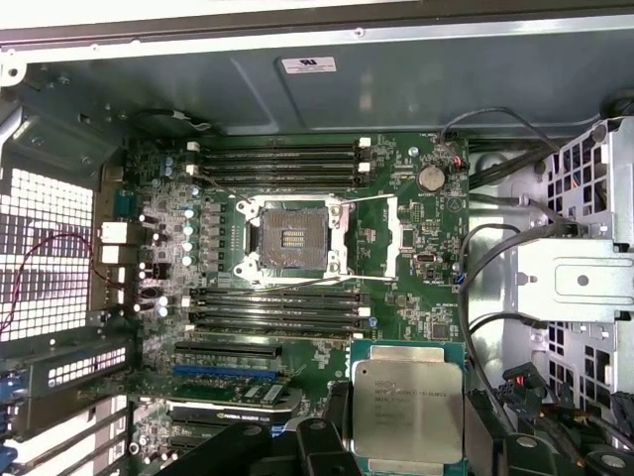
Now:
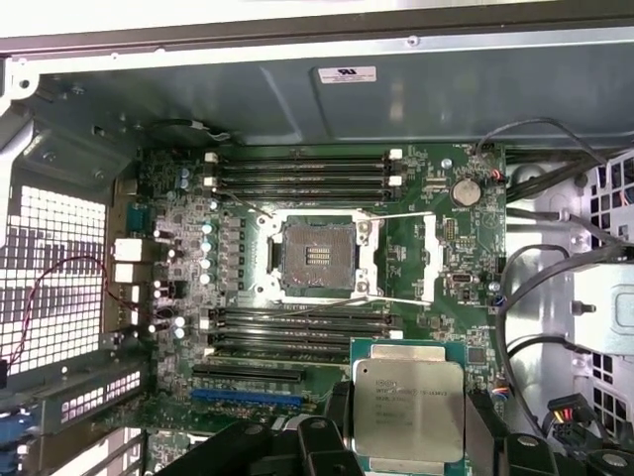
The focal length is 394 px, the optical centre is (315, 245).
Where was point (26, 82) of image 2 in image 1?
[14, 71]
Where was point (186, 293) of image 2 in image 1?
[170, 274]
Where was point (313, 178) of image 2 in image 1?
[289, 166]
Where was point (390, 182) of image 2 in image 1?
[360, 169]
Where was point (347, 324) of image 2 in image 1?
[320, 303]
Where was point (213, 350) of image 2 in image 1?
[193, 327]
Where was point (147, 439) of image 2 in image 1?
[132, 412]
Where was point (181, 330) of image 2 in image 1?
[165, 309]
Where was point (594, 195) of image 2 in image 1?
[550, 181]
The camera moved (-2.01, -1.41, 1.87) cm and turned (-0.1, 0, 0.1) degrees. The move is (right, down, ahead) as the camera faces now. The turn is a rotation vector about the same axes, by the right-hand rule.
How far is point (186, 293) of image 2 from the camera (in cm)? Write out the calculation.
Match in image 1: (170, 274)
Lens distortion: small
Without the rotation = (170, 274) rotated by (0.1, 0, -0.1) degrees = (170, 274)
Parallax in y = 274 - 293 = -19 px
Pixels from centre = 274 - 245 = 29 px
Depth = (focal length * move down - pixels from centre * move ahead) / parallax = (394 * (-1.41) - 29 * 1.87) / (-19) = (-555.54 - 54.23) / (-19) = -609.77 / (-19) = 32.1 cm
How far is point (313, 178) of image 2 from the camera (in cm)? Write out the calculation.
Match in image 1: (289, 166)
Lens distortion: small
Without the rotation = (289, 166) rotated by (0.1, 0, -0.1) degrees = (289, 165)
Parallax in x = 289 - 313 = -24 px
Pixels from centre = 289 - 315 = -26 px
Depth = (focal length * move right - pixels from centre * move ahead) / parallax = (394 * (-2.01) - (-26) * 1.87) / (-24) = (-791.94 - (-48.62)) / (-24) = -743.32 / (-24) = 31.0 cm
